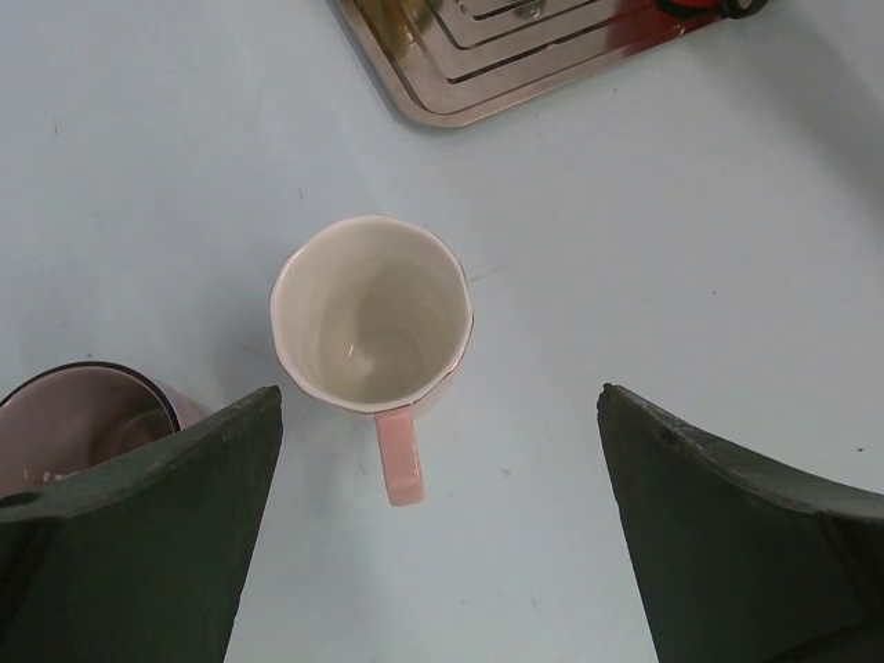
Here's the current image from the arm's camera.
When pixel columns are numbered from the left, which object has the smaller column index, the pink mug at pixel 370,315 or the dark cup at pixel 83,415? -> the dark cup
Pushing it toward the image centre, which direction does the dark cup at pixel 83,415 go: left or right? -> right
